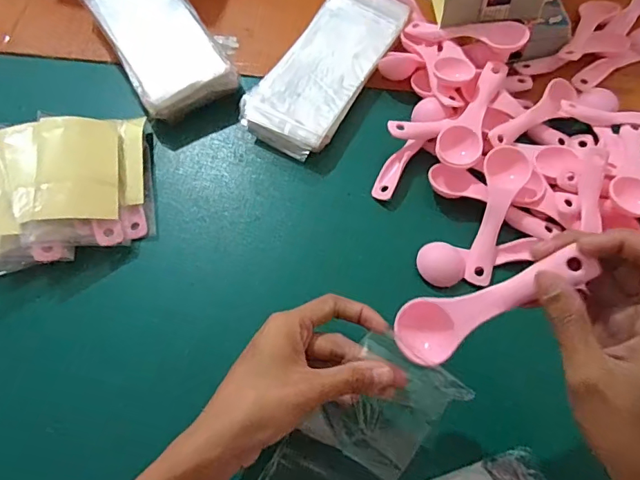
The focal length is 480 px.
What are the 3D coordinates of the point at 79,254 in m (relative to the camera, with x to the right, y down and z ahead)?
(-0.193, 0.010, 0.383)

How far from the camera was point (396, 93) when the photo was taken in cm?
45.2

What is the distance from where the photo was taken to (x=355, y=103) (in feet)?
1.461

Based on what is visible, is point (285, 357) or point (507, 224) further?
point (507, 224)

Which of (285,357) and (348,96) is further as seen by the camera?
(348,96)

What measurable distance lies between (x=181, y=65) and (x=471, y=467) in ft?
1.282

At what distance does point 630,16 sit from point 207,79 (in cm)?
43.2

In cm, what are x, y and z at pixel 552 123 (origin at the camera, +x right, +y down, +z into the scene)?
(21.2, -10.8, 43.2)

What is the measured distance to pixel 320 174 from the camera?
41.9 cm

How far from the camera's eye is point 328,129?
0.414 meters

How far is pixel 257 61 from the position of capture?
470mm

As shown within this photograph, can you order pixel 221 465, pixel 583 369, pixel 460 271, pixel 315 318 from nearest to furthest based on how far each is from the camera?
pixel 583 369 < pixel 221 465 < pixel 315 318 < pixel 460 271

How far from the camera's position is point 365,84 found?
44.5cm

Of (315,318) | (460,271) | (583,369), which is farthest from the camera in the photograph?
(460,271)

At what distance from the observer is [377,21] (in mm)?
445

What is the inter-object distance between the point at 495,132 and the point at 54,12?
0.471m

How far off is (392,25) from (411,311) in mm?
297

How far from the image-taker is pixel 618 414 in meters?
0.224

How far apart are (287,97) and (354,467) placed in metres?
0.301

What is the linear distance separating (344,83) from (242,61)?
0.115 meters

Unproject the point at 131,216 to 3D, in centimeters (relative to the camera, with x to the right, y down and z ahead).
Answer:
(-15.6, -2.1, 39.2)

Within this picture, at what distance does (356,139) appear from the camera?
432 millimetres

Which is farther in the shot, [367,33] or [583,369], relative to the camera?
[367,33]
